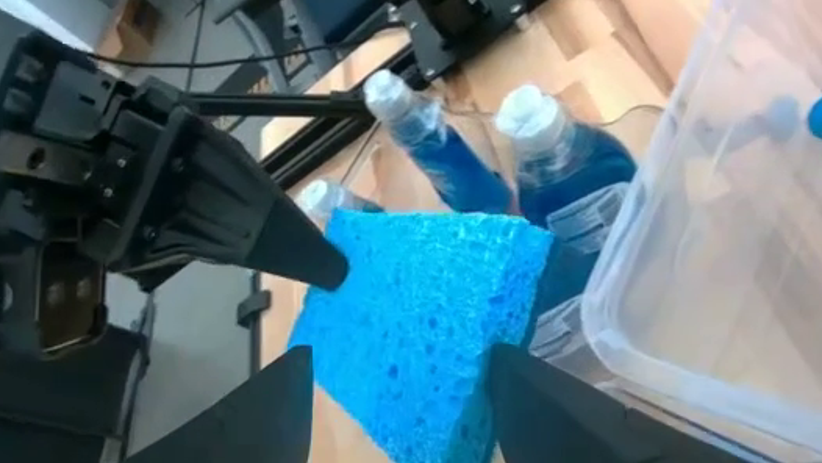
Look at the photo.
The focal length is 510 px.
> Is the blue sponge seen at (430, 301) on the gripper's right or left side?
Right
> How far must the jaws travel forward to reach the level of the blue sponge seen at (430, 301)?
3.9 centimeters
